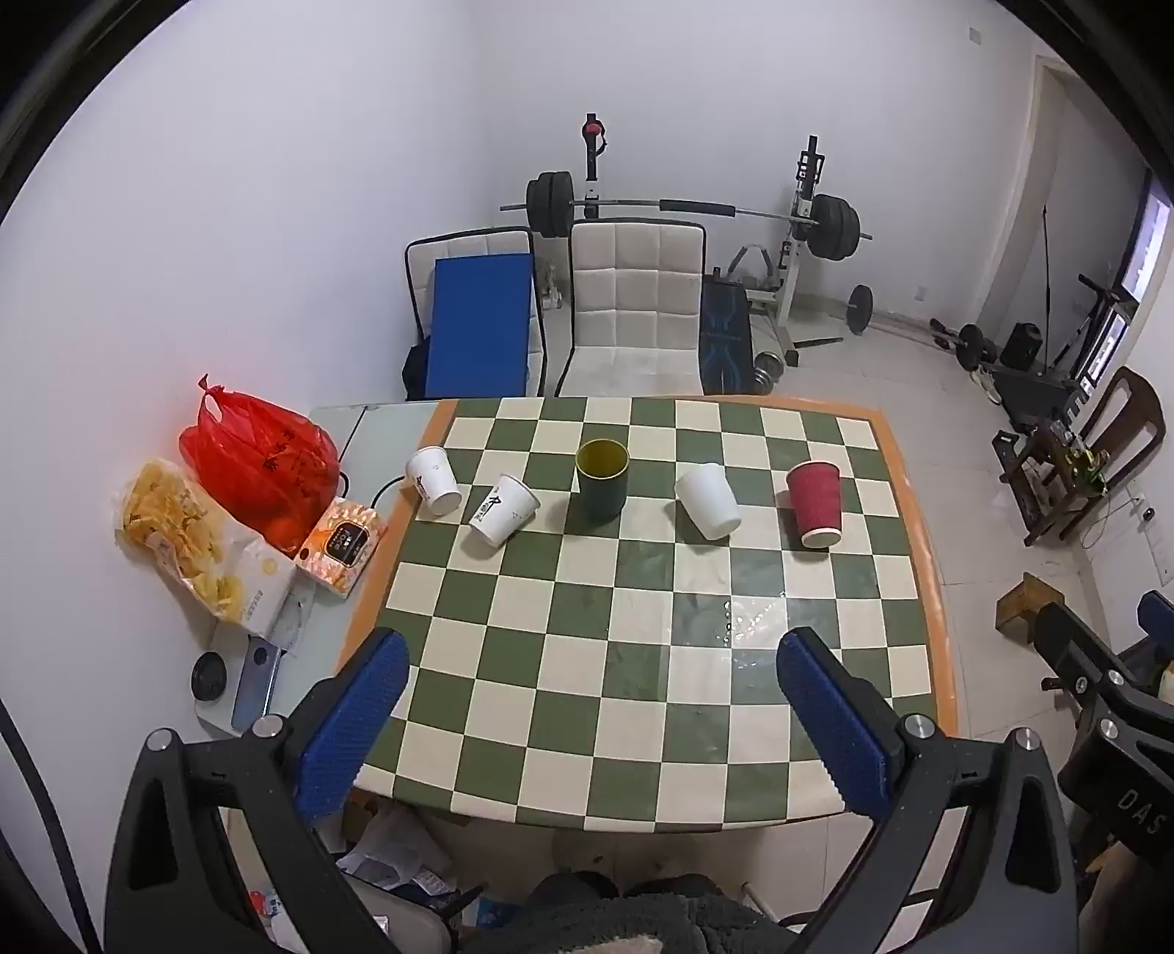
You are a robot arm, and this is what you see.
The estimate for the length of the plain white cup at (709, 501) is 107 mm.
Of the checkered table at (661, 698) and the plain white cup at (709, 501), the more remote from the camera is the plain white cup.
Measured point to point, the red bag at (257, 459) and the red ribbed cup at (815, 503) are 813 mm apart.
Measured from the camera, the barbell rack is 1613 mm away.
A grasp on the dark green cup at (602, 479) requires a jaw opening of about 64 mm.
